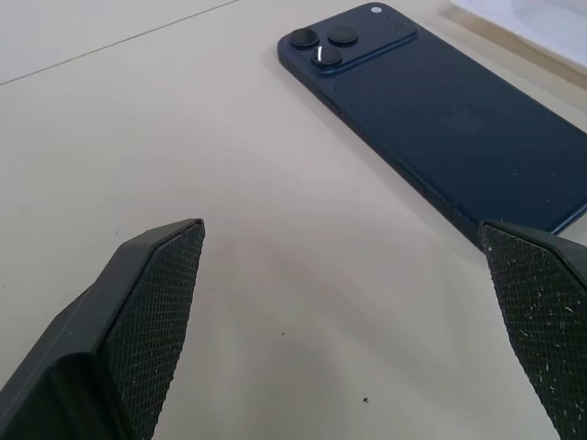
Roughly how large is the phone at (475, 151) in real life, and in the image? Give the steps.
Real size: about 15.2 cm
Opposite edges: (293, 31), (575, 218)
Size in the image = sqrt((575 - 293)^2 + (218 - 31)^2) = 338 px
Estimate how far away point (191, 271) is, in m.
0.10
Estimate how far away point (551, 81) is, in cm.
19.9
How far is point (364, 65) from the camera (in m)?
0.19
